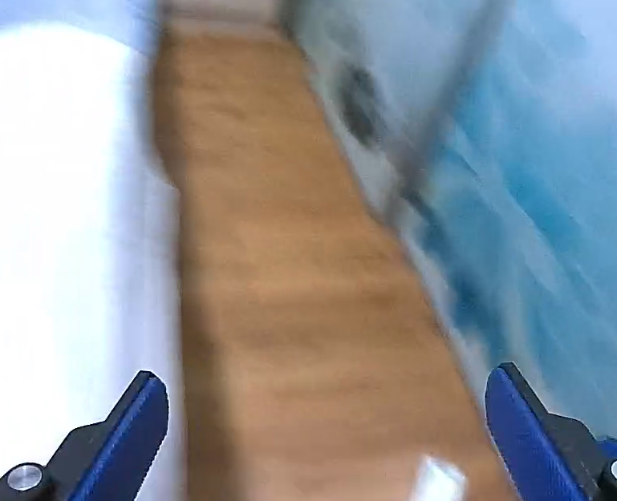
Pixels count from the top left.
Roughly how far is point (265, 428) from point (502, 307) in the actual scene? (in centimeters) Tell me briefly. Going straight from point (265, 428) to point (502, 307) covers 47.1 centimeters.
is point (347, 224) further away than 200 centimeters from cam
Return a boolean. False
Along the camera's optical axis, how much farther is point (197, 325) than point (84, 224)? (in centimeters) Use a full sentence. Point (197, 325) is farther from the camera than point (84, 224) by 53.8 centimeters.
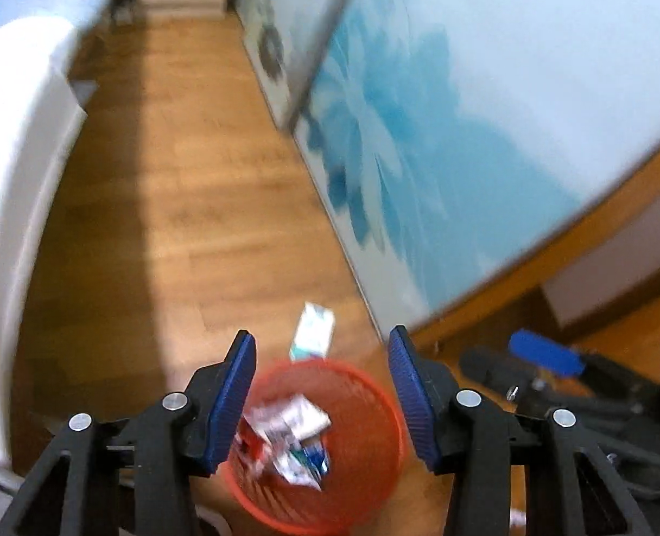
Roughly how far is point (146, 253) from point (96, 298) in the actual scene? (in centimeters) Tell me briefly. Going straight from point (146, 253) to point (96, 298) covers 15.9 centimeters.
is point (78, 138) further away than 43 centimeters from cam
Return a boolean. True
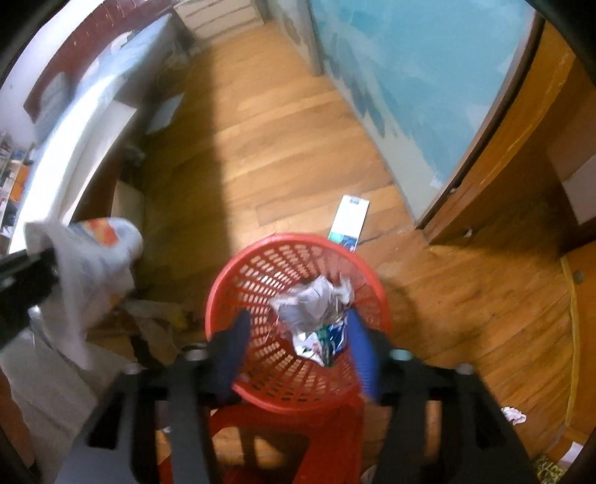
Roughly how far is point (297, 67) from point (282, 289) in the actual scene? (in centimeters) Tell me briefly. Going straight from point (297, 67) to point (282, 289) covers 95.0 centimeters.
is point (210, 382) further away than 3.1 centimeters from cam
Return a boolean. True
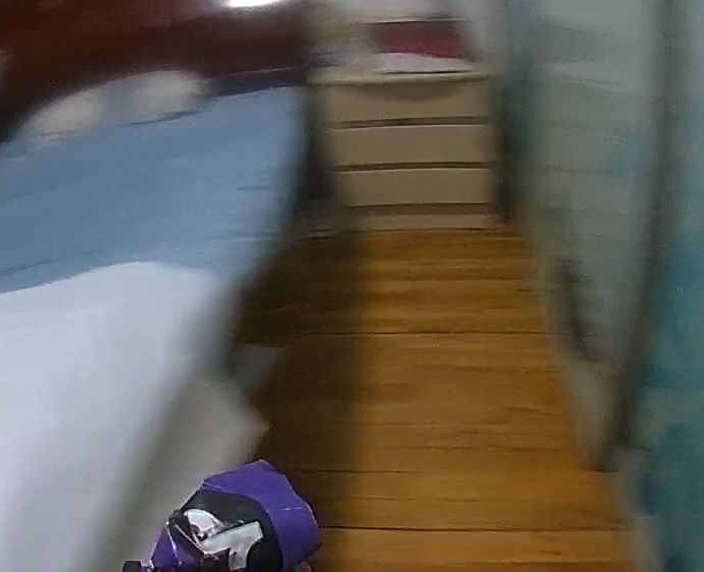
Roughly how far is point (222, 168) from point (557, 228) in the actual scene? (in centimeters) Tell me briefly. Going straight from point (222, 168) to point (557, 228) covers 74.9 centimeters.
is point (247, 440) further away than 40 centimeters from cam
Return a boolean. True
